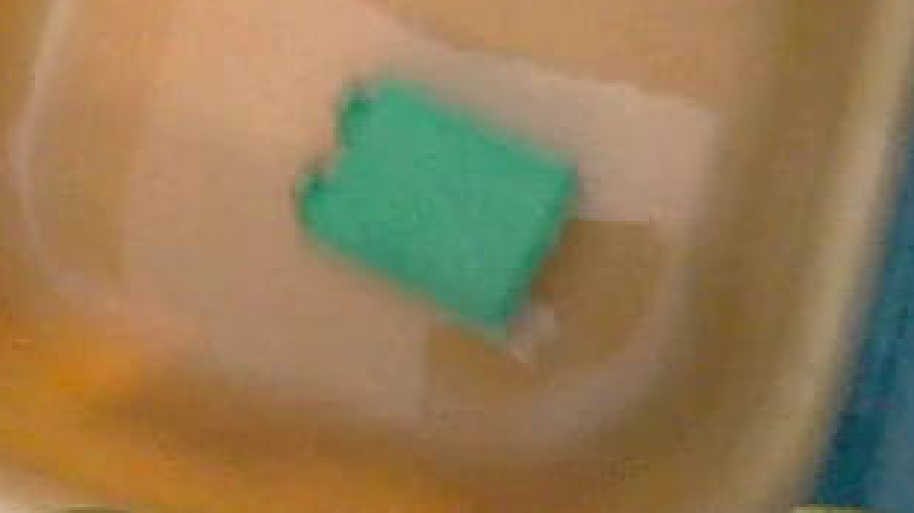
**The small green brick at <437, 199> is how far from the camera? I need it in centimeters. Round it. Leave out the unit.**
19

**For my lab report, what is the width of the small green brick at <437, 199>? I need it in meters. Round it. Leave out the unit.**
0.04

